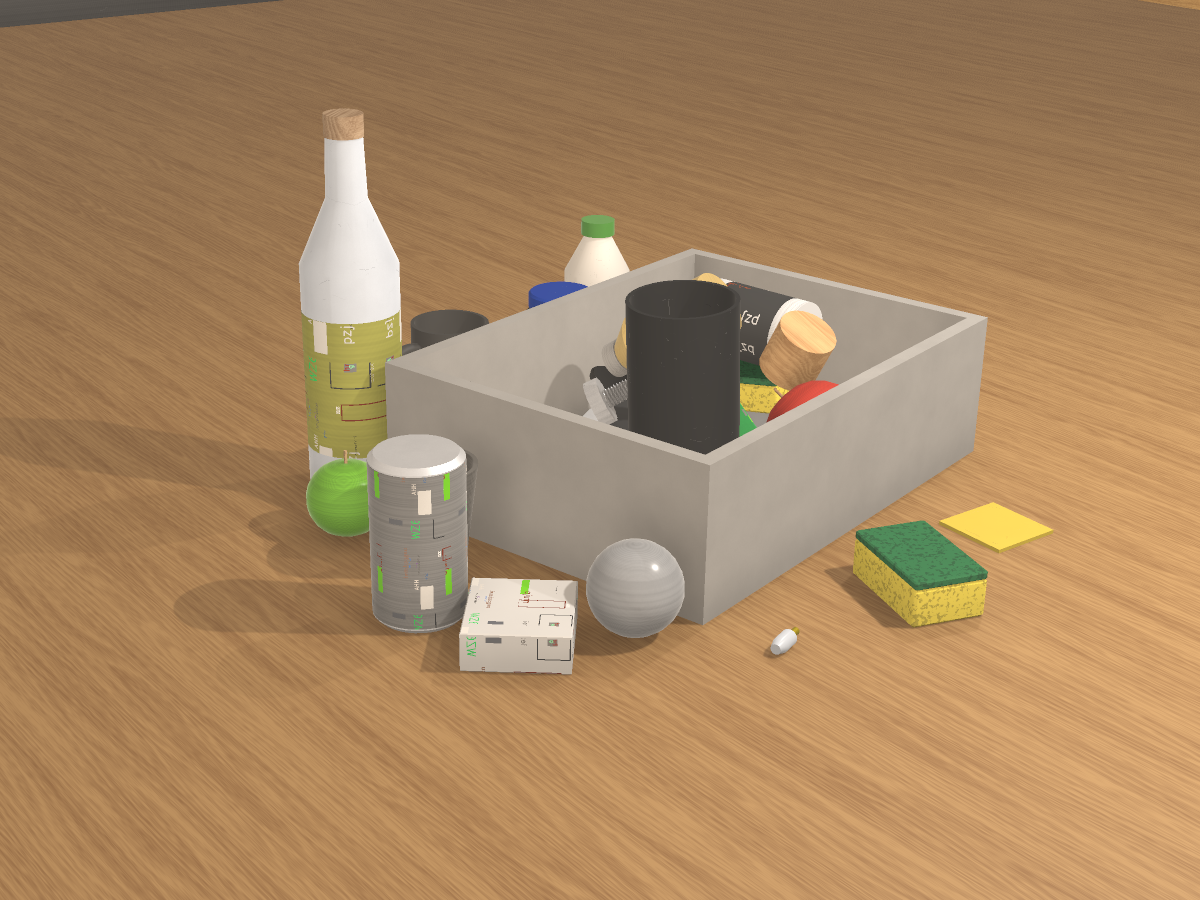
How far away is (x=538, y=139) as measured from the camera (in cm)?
253.0

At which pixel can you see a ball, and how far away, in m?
(635, 588), 1.149 m

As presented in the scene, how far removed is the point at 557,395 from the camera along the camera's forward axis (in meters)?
1.491

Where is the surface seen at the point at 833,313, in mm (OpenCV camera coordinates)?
(203, -119, 1527)

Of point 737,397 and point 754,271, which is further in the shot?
point 754,271

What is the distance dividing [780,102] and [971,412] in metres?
1.419

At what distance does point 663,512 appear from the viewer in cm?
119.6

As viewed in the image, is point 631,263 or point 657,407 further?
point 631,263

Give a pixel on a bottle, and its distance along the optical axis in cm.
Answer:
[347, 305], 131.0 cm

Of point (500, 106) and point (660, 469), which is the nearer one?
point (660, 469)

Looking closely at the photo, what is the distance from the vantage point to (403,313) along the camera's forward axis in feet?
5.923

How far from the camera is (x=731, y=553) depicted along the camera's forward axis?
121.1 centimetres

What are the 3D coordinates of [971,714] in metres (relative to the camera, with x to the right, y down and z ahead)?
(0.234, 0.167, 1.104)

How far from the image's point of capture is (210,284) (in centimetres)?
188.4

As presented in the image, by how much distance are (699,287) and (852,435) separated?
0.522 feet

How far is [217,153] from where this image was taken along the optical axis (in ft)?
7.946

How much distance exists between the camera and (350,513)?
129.3 centimetres

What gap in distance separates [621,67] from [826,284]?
1.608 meters

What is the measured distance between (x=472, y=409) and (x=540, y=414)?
0.066m
